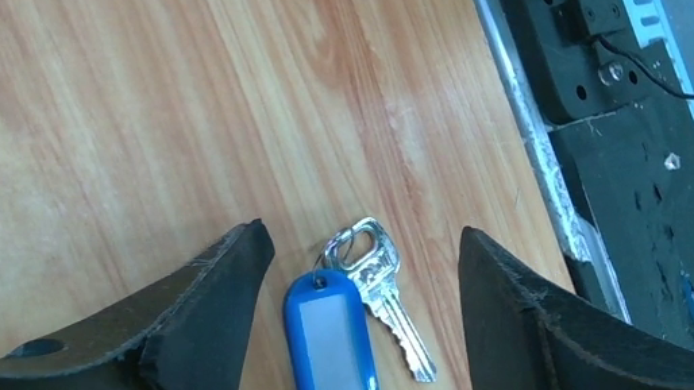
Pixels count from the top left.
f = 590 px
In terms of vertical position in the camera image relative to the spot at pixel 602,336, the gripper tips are further up.
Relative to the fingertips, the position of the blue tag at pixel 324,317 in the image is lower.
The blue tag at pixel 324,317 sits 2.4 centimeters from the gripper's fingertips.
